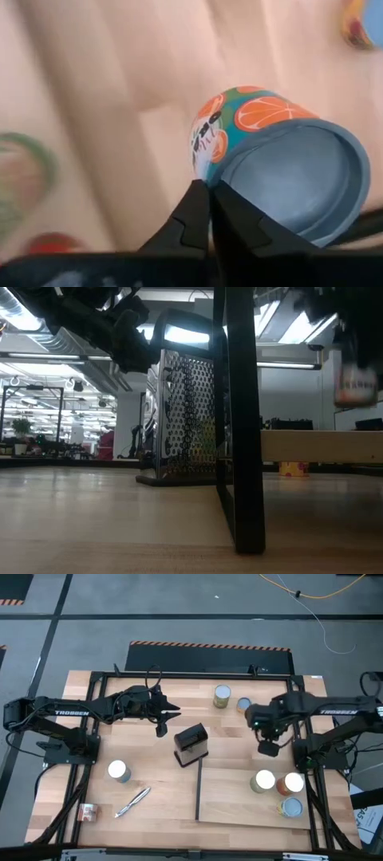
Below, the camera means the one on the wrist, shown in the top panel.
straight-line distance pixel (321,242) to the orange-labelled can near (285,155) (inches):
1.6
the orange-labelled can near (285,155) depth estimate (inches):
4.8
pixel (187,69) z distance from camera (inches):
10.3
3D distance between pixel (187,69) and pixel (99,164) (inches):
5.2
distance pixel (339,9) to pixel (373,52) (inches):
2.2
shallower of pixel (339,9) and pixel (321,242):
pixel (321,242)
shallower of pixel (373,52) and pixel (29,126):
pixel (29,126)
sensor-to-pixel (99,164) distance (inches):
11.0
